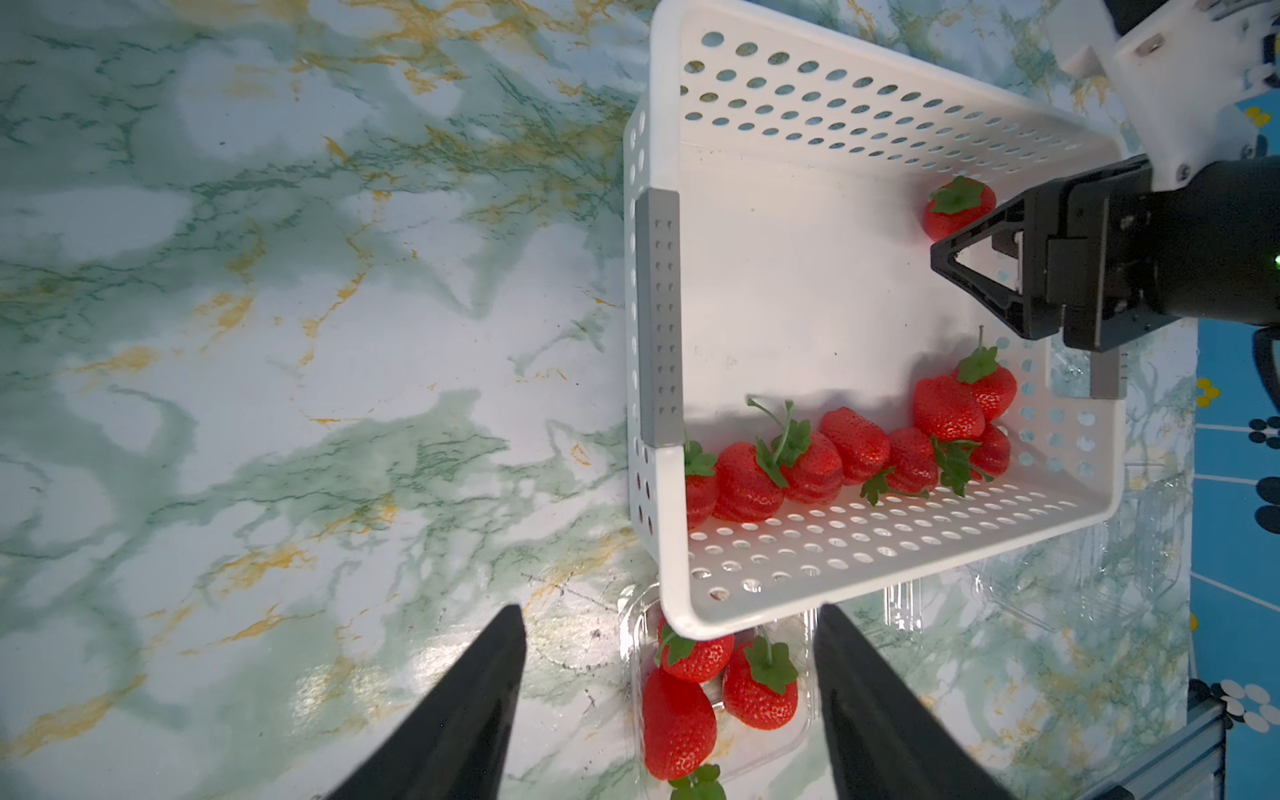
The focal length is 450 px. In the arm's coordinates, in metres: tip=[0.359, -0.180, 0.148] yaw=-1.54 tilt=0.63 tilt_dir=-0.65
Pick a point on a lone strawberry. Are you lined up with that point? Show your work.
Lone strawberry: at (961, 207)
Where the gripper would land if it went straight down: (544, 491)
Offset right in the image ~ 0.249 m
Offset up in the image ~ 0.150 m
Image right, in the arm's axes = (cos(yaw), sin(yaw)) = (cos(-1.54), sin(-1.54)) = (0.031, -1.000)
Image up, in the arm's axes = (-sin(yaw), cos(yaw)) = (1.000, 0.031)
Move = offset right * image right + offset up * image up = 0.249 * (0.031, -1.000) + 0.150 * (1.000, 0.031) = (0.158, -0.244) m
Goal = tip + move = (0.359, -0.180) + (0.158, -0.244) = (0.517, -0.424) m
Distance to move = sqrt(0.158**2 + (-0.244)**2) = 0.291 m
Lined up (within 0.02 m)? 0.291 >= 0.02, so no
